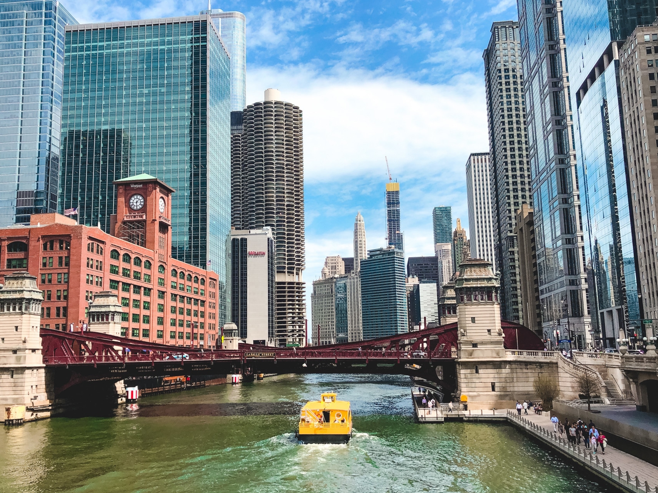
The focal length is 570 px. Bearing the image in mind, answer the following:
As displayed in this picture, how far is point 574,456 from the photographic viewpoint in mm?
40504

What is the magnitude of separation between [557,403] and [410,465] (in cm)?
2340

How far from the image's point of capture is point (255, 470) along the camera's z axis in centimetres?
4159

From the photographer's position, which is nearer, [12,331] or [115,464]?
[115,464]

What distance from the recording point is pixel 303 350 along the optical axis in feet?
246

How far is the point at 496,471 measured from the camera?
39.8 metres

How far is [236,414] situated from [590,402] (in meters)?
41.1

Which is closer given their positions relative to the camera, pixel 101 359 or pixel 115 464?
pixel 115 464

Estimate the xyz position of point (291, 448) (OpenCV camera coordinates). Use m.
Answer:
(-3.29, 17.68, 49.48)

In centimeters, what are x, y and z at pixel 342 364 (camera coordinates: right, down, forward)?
(184, 1638, 7836)

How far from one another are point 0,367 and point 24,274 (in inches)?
456

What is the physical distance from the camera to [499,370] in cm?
6525

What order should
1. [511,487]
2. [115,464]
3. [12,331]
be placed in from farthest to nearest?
1. [12,331]
2. [115,464]
3. [511,487]

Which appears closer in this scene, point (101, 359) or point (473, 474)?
point (473, 474)

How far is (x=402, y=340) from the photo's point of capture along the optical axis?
2991 inches

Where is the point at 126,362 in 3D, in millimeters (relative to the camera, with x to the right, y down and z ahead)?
(-25464, 14633, 70882)

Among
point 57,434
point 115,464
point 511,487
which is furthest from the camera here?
point 57,434

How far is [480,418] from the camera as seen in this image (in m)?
60.5

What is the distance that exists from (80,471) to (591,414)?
4172 centimetres

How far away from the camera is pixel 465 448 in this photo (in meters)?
47.8

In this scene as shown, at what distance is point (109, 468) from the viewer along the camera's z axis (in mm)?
42743

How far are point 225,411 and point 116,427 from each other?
17429 millimetres

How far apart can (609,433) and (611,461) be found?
9.79 m
